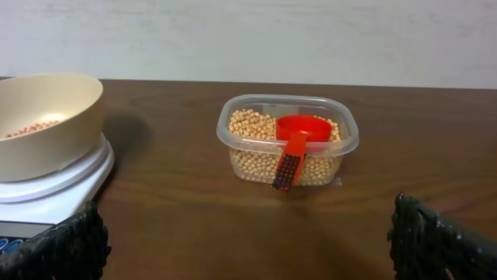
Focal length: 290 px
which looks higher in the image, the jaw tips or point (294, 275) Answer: The jaw tips
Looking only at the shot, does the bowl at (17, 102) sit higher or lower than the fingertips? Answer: Higher
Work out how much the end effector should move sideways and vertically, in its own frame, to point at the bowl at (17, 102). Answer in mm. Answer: Left 287 mm, down 52 mm
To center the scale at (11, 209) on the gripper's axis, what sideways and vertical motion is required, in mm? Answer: Left 232 mm, down 123 mm
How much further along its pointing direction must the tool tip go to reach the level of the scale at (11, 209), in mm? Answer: 154 mm
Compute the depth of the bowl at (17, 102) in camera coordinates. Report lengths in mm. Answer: 365 mm
